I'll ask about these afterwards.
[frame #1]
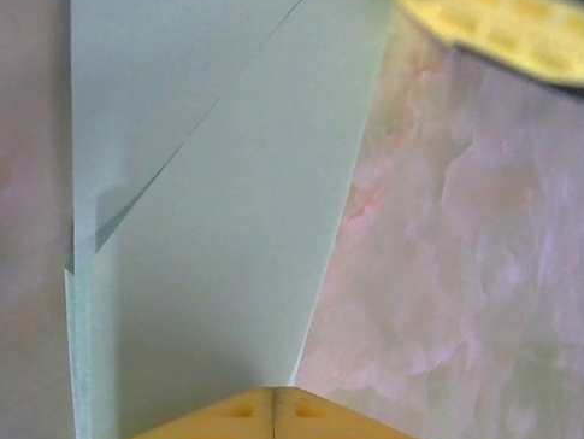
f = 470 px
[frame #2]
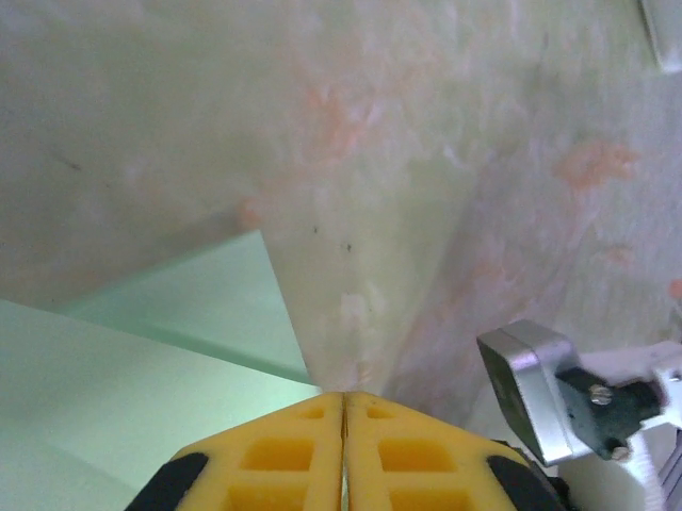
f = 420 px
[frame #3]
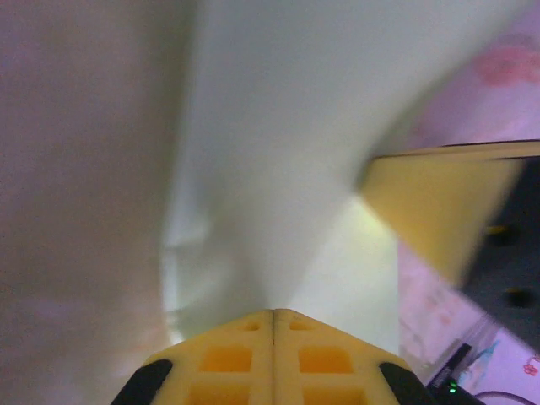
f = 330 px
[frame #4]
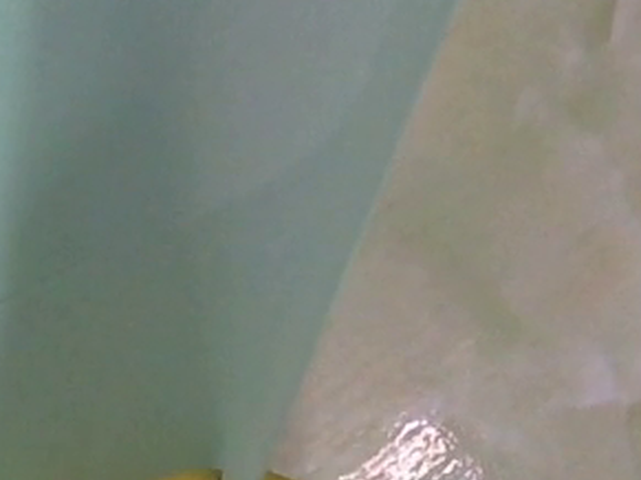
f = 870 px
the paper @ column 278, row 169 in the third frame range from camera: 8.1 cm.
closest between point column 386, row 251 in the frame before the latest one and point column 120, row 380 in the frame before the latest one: Point column 120, row 380 in the frame before the latest one.
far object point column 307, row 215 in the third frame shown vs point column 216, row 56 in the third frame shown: Point column 307, row 215 in the third frame shown.
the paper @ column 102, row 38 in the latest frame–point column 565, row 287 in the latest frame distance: 6.8 cm.
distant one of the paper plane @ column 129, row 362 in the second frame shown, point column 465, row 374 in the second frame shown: Point column 465, row 374 in the second frame shown.
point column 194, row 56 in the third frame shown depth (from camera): 5.8 cm.
